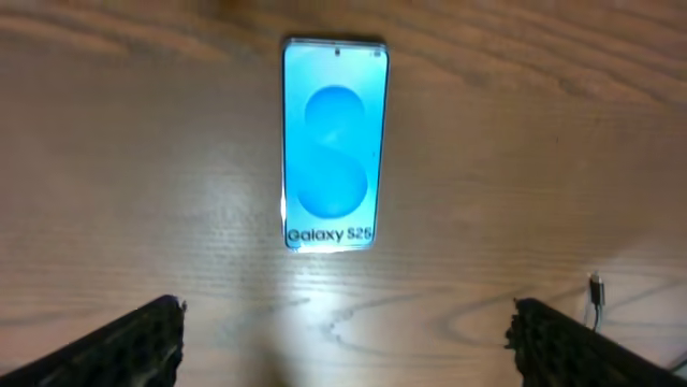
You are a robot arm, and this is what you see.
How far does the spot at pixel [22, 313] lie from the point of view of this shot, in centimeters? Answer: It's about 24.8cm away.
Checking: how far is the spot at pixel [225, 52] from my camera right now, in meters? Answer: 0.213m, roughly.
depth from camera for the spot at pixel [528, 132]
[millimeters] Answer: 277mm from the camera.
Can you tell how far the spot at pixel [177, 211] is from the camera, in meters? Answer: About 0.243m.
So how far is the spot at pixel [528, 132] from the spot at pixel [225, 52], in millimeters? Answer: They're about 232mm apart.
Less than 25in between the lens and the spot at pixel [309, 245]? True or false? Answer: True
